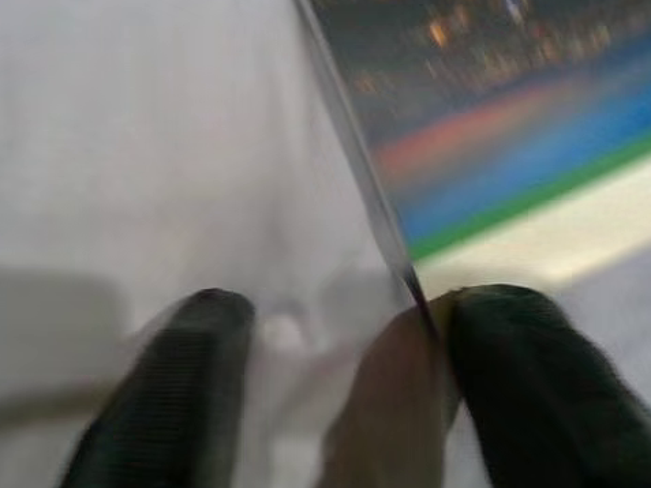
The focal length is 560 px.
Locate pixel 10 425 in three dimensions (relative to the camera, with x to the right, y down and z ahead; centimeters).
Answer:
(-5.1, 2.9, 8.7)

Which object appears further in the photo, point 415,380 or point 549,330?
point 415,380

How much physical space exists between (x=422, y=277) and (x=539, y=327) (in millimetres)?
27

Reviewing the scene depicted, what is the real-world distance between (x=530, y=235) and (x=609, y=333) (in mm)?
23

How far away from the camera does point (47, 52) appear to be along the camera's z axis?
10.0cm

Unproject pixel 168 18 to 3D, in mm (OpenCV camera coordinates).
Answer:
(-30, -43, 106)

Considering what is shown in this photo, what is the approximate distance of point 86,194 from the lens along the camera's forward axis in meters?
0.098

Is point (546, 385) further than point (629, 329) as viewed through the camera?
No

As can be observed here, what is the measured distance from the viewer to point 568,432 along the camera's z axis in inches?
2.47

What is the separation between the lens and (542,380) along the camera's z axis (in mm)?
71

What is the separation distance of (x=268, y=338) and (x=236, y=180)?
31 mm

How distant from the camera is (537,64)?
0.353 feet

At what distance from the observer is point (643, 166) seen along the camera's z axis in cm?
11.1

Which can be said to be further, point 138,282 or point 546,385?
point 138,282

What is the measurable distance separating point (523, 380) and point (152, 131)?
0.076 metres

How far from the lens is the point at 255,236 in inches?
4.17

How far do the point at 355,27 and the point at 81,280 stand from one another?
0.067 meters

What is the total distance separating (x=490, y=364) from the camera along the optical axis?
0.086 meters

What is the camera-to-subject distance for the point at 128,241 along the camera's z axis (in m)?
0.097

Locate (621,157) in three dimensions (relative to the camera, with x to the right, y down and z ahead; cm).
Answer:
(5.8, -1.7, 11.0)
